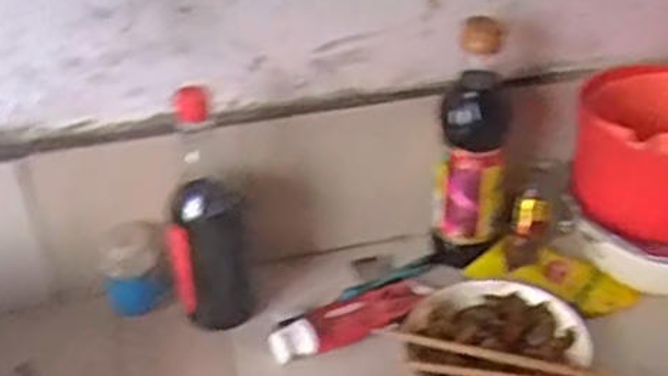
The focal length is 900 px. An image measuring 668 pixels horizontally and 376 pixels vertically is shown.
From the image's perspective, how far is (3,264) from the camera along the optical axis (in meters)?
0.850

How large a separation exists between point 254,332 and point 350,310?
0.095 metres

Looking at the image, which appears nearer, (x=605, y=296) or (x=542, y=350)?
(x=542, y=350)

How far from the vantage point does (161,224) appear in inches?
34.16

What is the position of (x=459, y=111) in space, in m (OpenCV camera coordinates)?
(0.119, -0.073, 0.849)

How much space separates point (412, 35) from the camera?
880mm

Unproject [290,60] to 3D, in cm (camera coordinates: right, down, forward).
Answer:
(-3.9, -11.7, 85.4)

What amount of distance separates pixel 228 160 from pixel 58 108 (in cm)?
15.2

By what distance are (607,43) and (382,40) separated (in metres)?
0.282

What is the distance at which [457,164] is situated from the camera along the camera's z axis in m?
0.884

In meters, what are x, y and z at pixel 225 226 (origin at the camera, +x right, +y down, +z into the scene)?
(-0.095, 0.034, 0.818)

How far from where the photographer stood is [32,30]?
2.590 feet

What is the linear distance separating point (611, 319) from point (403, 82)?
0.327 meters

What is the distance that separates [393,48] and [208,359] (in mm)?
344

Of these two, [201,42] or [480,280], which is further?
[480,280]

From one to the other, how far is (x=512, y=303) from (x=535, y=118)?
0.210m

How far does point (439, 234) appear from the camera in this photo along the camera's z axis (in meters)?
0.945

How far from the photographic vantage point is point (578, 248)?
97.8 cm

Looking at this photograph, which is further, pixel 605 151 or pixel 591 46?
pixel 591 46

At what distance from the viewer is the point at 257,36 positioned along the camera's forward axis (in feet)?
2.731

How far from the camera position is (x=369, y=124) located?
36.34 inches
